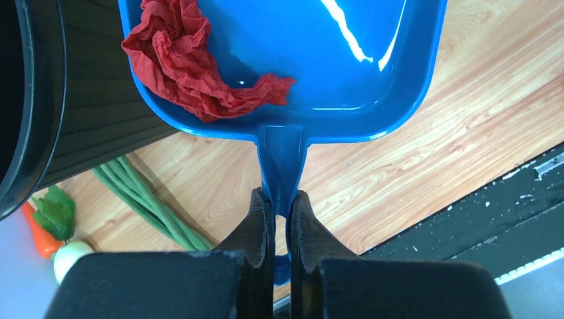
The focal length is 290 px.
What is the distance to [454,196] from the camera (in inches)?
14.41

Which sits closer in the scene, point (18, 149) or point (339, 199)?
point (18, 149)

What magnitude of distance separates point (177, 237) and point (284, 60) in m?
0.356

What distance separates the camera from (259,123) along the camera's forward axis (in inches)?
4.89

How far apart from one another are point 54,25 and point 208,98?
84 mm

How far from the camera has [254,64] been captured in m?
0.127

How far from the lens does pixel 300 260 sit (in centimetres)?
6.5

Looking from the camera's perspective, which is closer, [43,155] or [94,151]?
[43,155]

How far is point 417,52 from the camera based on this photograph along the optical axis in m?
0.115

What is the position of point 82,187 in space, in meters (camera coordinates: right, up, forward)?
(-0.331, -0.040, 0.462)

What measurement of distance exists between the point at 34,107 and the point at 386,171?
13.70 inches

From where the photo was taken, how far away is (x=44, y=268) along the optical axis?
504 mm

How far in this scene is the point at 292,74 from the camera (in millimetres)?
128

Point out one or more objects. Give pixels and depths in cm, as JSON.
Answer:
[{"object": "blue dustpan", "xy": [332, 80], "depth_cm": 12.9}]

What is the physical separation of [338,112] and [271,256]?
0.269ft

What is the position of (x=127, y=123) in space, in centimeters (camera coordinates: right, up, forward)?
(-11.6, 2.8, 20.8)

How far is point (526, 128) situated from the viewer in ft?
1.093

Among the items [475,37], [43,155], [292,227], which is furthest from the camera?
[475,37]
